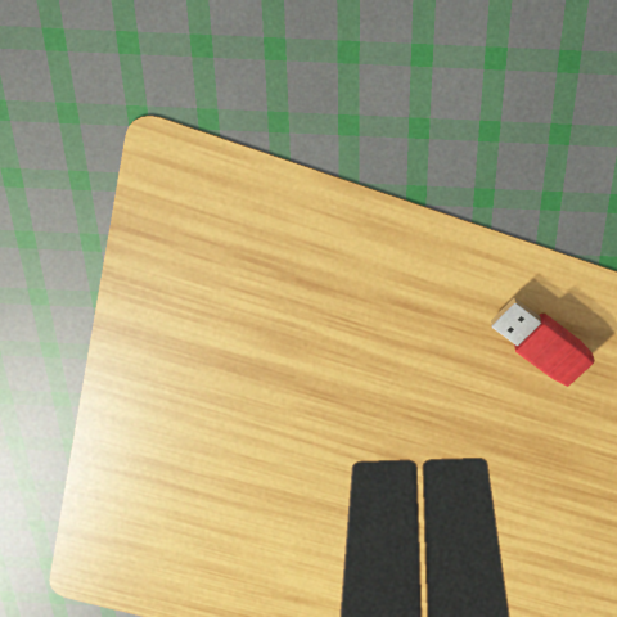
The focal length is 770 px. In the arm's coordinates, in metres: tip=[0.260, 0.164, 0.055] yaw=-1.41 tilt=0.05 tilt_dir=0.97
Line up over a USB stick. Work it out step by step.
USB stick: pixel (544, 342)
Where the gripper would land: (427, 196)
Gap right in the image ≈ 0.038 m
Gap up in the image ≈ -0.049 m
Image right, in the arm's axes = (cos(yaw), sin(yaw)) = (cos(-1.41), sin(-1.41)) = (0.160, -0.987)
Image up, in the arm's axes = (-sin(yaw), cos(yaw)) = (0.987, 0.160)
Move = gap right × image right + gap up × image up = 0.038 × (0.160, -0.987) + (-0.049) × (0.987, 0.160) = (-0.042, -0.045) m
Target = tip + move = (0.260, 0.164) + (-0.042, -0.045) = (0.218, 0.119) m
Distance to move = √((-0.042)² + (-0.045)²) = 0.062 m
Lined up before the move (within 0.02 m)? 0.062 ≥ 0.02, so no
